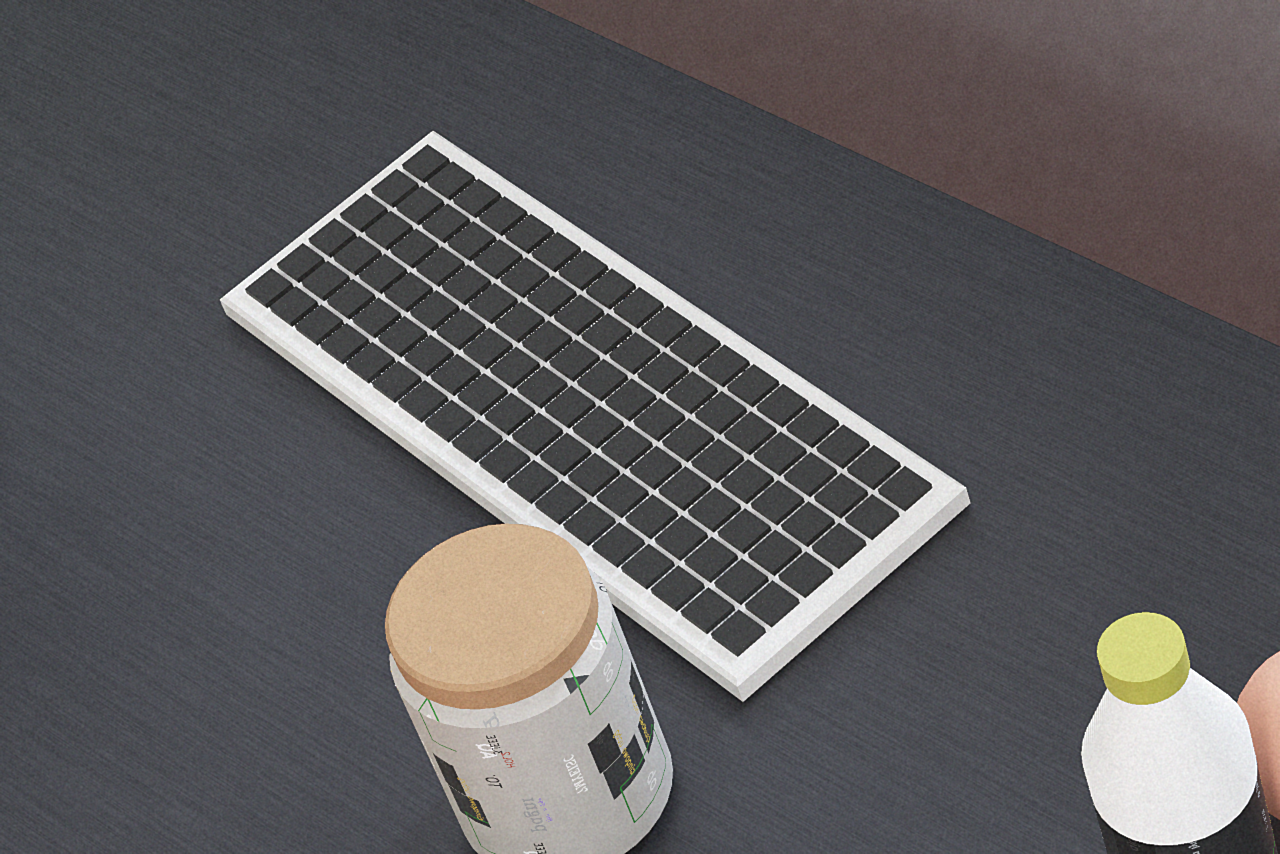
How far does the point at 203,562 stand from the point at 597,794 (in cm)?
27.4

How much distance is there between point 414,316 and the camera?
6.223 feet

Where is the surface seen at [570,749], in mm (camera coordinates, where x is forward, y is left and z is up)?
(1631, 26, -123)

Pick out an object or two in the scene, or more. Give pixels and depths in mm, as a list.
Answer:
- bottle (1170, 752): 1472 mm

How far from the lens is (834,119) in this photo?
2.514m

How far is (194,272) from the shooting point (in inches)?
77.70

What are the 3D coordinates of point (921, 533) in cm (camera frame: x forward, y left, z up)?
(175.2, -11.5, -4.4)

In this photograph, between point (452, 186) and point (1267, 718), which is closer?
point (1267, 718)

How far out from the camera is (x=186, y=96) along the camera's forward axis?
2057 millimetres

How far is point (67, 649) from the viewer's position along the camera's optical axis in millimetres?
1837

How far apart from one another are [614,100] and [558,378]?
188 millimetres

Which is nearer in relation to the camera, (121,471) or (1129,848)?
(1129,848)

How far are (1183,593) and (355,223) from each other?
17.61 inches

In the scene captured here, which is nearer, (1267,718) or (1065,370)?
(1267,718)

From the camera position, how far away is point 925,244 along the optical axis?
187.2cm

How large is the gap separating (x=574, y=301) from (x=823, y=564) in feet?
0.665

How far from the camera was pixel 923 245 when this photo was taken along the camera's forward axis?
187.2 centimetres

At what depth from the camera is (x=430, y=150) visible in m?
1.964
